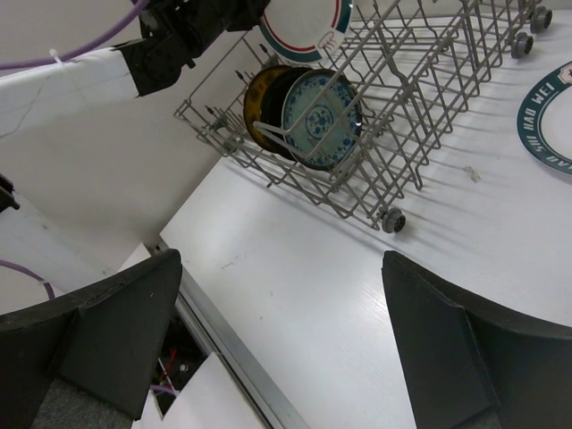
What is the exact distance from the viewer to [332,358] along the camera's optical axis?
442 mm

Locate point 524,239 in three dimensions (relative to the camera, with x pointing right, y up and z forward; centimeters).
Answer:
(25.7, -3.1, 38.7)

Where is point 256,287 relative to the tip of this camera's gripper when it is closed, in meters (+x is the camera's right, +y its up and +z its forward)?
(-0.056, -0.104, 0.425)

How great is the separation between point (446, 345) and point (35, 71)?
44.7 cm

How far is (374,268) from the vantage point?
0.47 metres

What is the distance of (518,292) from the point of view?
0.36 m

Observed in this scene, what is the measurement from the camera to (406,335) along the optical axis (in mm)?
116

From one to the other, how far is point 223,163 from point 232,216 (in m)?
0.18

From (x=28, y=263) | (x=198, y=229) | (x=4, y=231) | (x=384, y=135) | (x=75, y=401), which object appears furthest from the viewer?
(x=198, y=229)

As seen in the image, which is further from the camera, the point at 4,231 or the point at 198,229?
the point at 198,229

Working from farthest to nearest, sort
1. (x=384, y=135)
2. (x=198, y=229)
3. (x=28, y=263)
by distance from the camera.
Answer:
(x=198, y=229), (x=384, y=135), (x=28, y=263)

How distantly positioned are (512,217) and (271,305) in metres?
0.35

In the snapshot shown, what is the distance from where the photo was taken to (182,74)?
2.352 ft

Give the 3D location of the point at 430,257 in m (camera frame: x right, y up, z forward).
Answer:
(0.171, -0.058, 0.439)

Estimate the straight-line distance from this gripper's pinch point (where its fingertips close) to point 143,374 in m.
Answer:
0.07

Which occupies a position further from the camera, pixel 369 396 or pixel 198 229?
pixel 198 229

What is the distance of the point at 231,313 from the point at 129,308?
1.625ft

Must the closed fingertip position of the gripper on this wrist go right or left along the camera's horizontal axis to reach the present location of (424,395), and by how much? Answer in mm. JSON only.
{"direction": "right", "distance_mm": 44}

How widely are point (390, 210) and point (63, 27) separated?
24.09 inches

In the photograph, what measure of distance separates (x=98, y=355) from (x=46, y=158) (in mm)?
703

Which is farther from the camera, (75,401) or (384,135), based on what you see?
(384,135)

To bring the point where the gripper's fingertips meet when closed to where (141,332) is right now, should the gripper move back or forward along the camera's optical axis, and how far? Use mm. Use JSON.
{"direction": "back", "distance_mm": 38}

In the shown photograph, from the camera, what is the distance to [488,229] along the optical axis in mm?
416

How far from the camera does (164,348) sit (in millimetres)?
600

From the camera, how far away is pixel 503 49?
0.51m

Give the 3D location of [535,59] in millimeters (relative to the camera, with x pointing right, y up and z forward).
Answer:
(350, 221, 502)

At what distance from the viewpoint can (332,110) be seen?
21.48 inches
